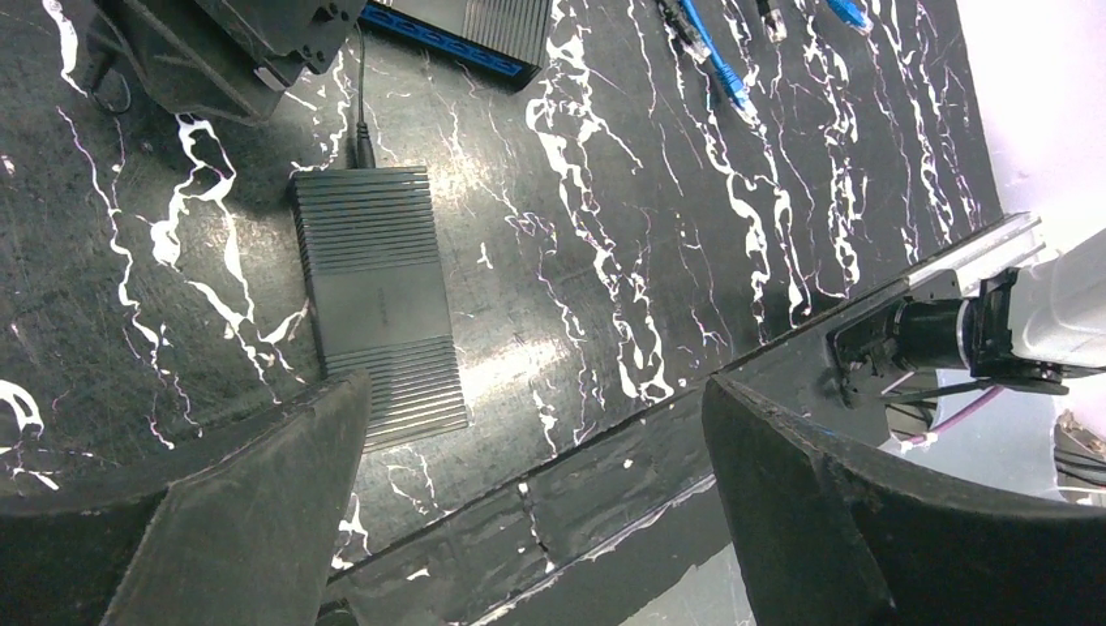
- The ribbed black box at (380,307) width?
- 6.6 centimeters
- how long is the thing, the ribbed black box at (380,307)
- 13.9 centimeters
- how far between the ribbed black box at (380,307) and the blue-faced box at (458,26)
- 15.8 centimeters
